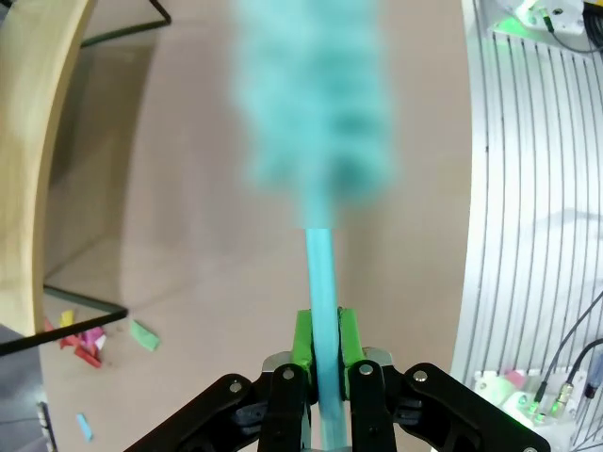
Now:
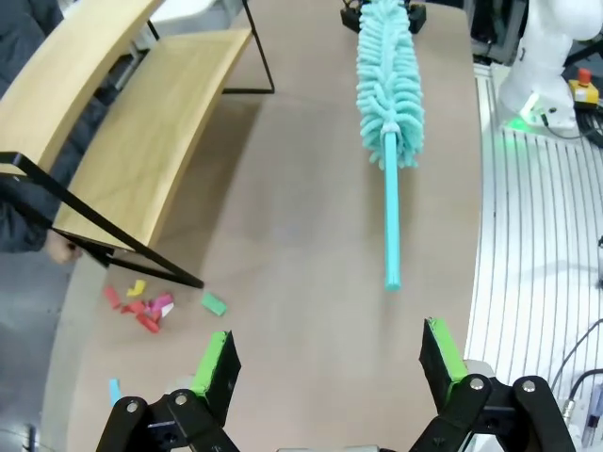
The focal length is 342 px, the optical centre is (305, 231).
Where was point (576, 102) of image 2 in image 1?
[586, 4]
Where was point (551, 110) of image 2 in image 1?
[556, 12]
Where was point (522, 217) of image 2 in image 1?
[522, 153]
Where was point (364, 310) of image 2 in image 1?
hidden
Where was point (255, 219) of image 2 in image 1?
[166, 220]
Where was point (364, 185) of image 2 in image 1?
hidden
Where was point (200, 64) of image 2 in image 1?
[43, 36]
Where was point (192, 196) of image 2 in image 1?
[91, 195]
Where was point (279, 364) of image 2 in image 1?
hidden
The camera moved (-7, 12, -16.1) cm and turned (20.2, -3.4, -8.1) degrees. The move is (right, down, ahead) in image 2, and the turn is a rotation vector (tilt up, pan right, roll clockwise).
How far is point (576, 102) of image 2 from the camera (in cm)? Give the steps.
Same point in image 1: (586, 4)
Lens distortion: too large to triangulate
Estimated depth ≈ 65.7 cm
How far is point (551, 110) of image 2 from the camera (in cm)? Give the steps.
Same point in image 1: (556, 12)
Lens distortion: too large to triangulate
Estimated depth ≈ 64.1 cm
